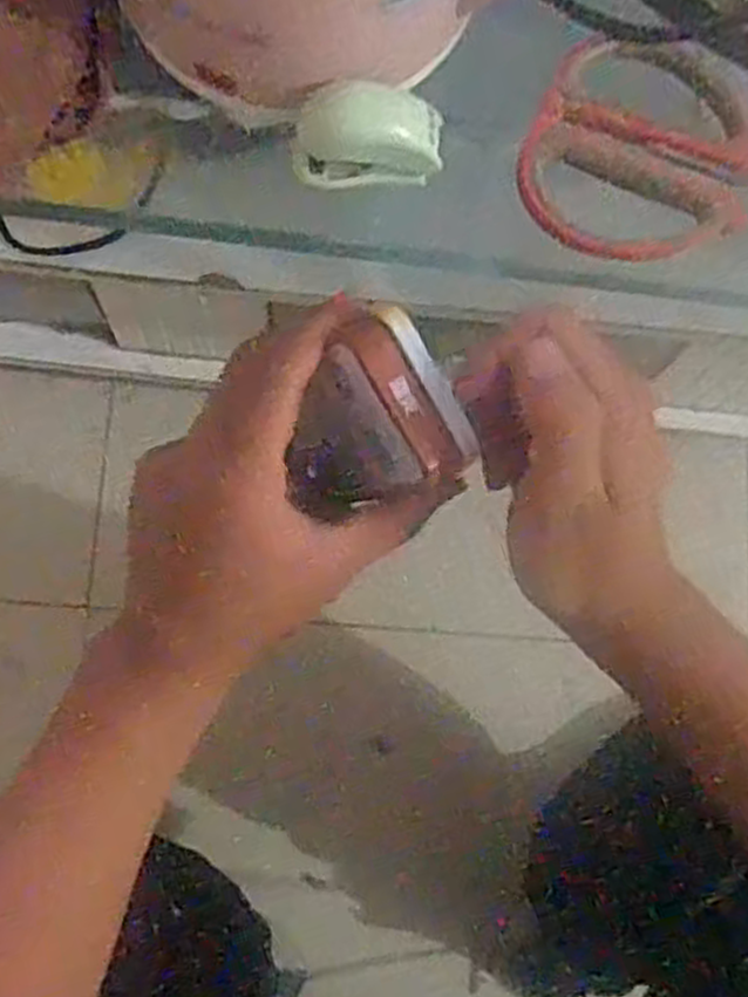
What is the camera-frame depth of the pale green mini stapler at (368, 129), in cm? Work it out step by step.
Edges: (292, 136), (441, 136)
Physical size across the view ≈ 6.2 cm
Apparent size = 441 − 292 = 149 px
Focal length ≈ 920 px
Distance = focal length × physical size / apparent size = 920 × 6.2 / 149 = 38.3 cm
